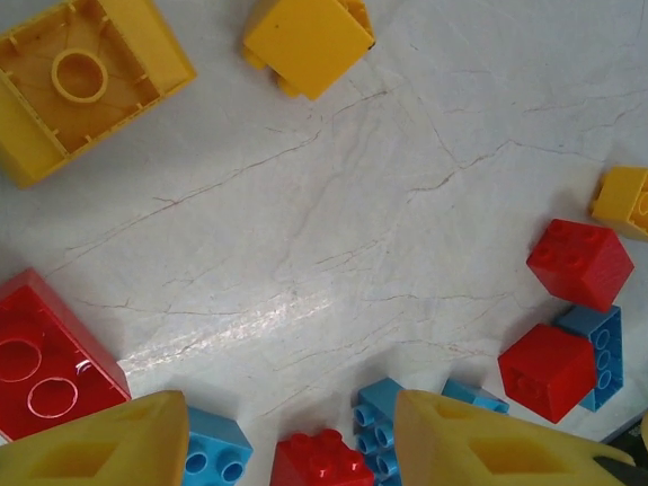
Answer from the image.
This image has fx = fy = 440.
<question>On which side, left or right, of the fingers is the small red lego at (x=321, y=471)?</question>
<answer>right</answer>
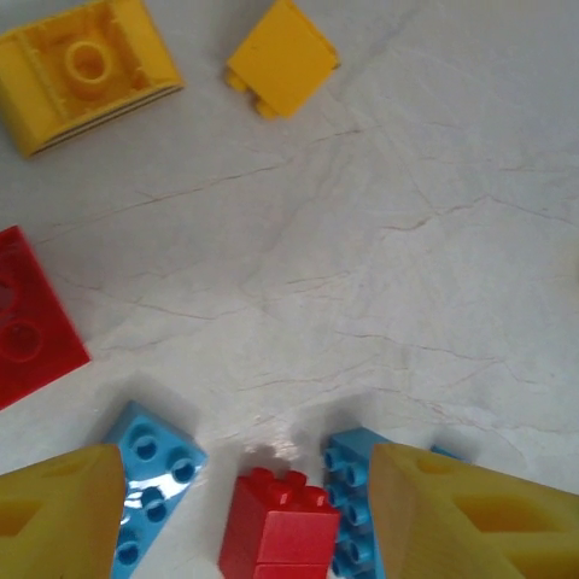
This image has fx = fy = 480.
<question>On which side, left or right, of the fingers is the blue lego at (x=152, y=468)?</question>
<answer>left</answer>
